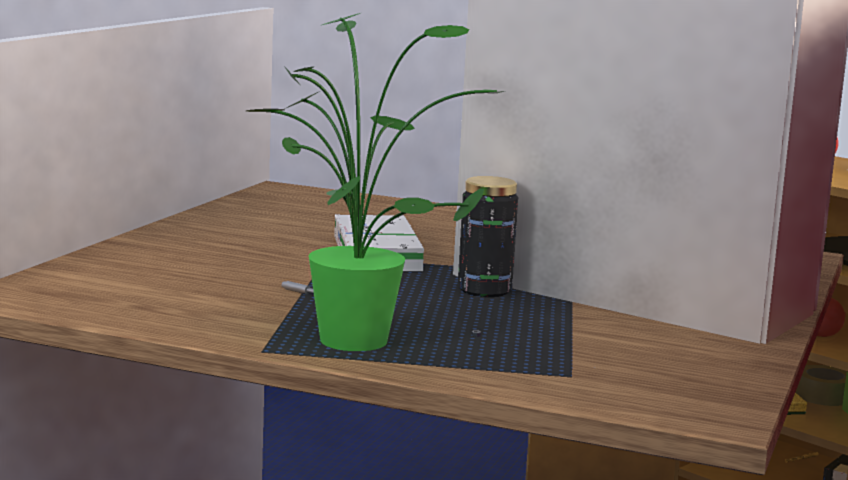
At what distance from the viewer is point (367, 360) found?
1.60 meters

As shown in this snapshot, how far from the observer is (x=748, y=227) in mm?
1718

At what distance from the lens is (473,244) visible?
1858 mm

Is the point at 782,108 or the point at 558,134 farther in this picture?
the point at 558,134

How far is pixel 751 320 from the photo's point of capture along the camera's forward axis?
173.6 centimetres

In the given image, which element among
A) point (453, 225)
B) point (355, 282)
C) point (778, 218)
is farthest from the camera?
point (453, 225)

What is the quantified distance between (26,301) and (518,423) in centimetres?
65.6

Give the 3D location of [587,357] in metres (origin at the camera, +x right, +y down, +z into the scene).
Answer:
(0.189, 0.136, 1.650)

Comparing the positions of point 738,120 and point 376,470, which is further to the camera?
point 376,470

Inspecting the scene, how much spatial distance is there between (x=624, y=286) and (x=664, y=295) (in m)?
0.06

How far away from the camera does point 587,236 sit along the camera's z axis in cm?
184.5

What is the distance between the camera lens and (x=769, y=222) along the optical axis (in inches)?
67.01

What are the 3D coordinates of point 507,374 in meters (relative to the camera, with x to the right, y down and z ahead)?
(0.092, 0.149, 1.578)

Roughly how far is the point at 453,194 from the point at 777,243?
13.129 feet

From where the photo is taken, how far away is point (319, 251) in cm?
166.2

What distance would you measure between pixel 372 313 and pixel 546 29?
464mm

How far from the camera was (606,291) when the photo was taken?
184.3cm
